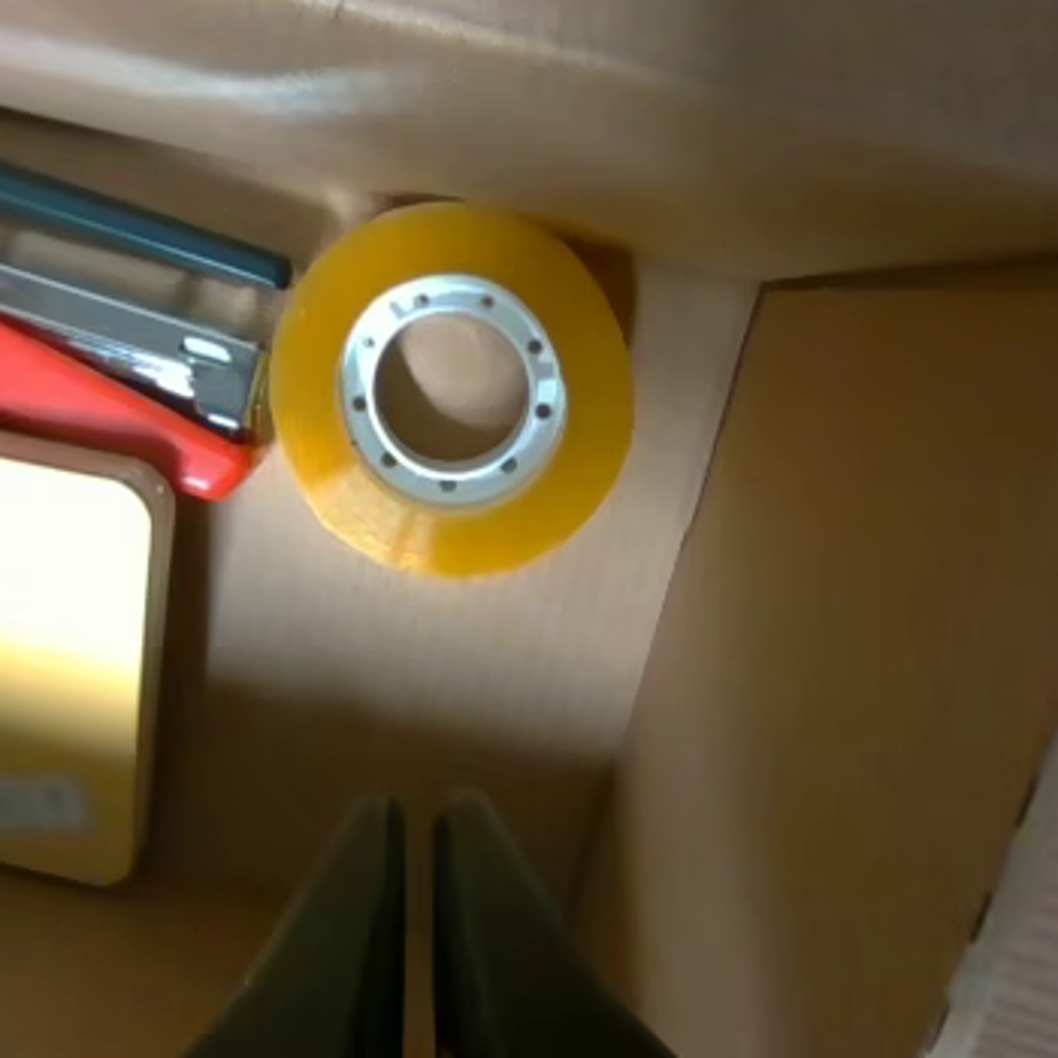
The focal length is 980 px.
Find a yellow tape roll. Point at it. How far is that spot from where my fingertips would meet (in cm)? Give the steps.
Where the fingertips would meet: pixel (406, 869), depth ≈ 9.5 cm
Yellow tape roll: pixel (454, 518), depth ≈ 15.3 cm
Forward = object depth − fingertip depth = 15.3 − 9.5 = 5.8 cm
Right of the fingertips ≈ 0.8 cm
Down from the fingertips ≈ -3.3 cm
Total distance = √(forward² + right² + down²) = √(5.8² + 0.8² + (-3.3)²) = 6.7 cm
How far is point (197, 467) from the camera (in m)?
0.152
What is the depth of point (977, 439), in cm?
8.6
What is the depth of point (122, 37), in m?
0.084
